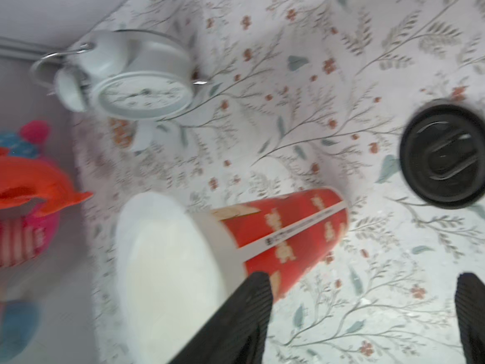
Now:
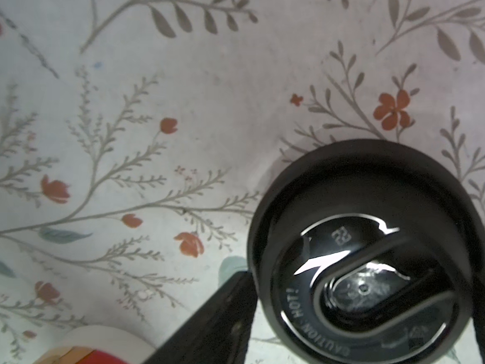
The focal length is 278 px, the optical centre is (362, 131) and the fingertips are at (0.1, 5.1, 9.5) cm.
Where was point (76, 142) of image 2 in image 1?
[345, 106]
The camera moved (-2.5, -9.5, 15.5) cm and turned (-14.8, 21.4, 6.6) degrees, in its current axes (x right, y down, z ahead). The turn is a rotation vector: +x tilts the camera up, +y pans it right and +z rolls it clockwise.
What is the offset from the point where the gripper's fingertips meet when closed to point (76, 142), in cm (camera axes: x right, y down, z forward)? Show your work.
Match in image 1: (345, 106)
Lens distortion: small
Without the rotation = (345, 106) rotated by (14.8, -21.4, -6.6) degrees = (220, 32)
Parallax in x = 220 - 76 = 144 px
Pixels from centre = 220 - 362 = -142 px
Depth = (focal length * move right - pixels from centre * move ahead) / parallax = (278 * (-2.5) - (-142) * 15.5) / 144 = (-695 - (-2201)) / 144 = 1506 / 144 = 10.5 cm
Right of the camera = (x - centre x) * depth / focal length = (76 - 362) * 10.5 / 278 = -10.8 cm
Down from the camera = (y - centre y) * depth / focal length = (142 - 131) * 10.5 / 278 = 0.4 cm
From the fingertips = (right, down, depth) - fingertips = (-10.8, 0.4, 10.5) - (0.1, 5.1, 9.5) = (-10.9, -4.7, 1.0) cm
Between the fingers? no
